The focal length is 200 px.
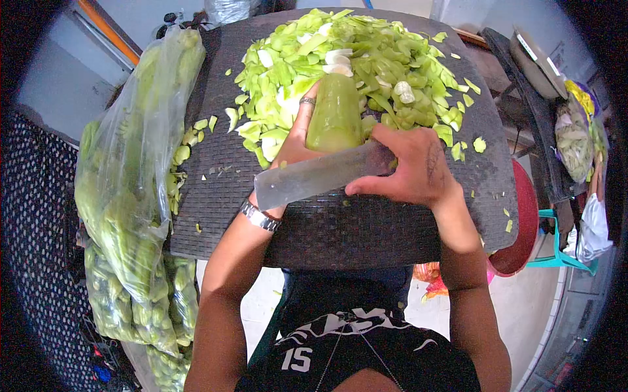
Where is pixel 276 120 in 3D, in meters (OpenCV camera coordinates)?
(-0.068, -0.140, 0.361)

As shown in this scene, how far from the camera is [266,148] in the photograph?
0.37m

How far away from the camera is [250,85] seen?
0.37 metres

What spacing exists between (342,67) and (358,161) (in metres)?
0.22

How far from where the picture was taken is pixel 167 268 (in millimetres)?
783

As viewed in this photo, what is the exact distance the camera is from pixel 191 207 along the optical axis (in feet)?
1.19

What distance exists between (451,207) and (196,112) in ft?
1.78

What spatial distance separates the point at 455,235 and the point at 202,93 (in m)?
0.60

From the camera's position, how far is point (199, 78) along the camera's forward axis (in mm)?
430

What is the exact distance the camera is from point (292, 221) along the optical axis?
34.2 centimetres

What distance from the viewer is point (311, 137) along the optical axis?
0.766 feet

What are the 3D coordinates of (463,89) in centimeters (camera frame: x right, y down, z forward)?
(37.4, -26.3, 34.4)

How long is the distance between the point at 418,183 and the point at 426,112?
22.2cm

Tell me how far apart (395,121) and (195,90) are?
0.49 metres

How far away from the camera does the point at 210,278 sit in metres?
0.27

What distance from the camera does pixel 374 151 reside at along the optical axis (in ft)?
0.75

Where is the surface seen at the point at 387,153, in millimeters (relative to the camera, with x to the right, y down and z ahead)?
(92, -51, 235)

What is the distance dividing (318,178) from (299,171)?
20 millimetres
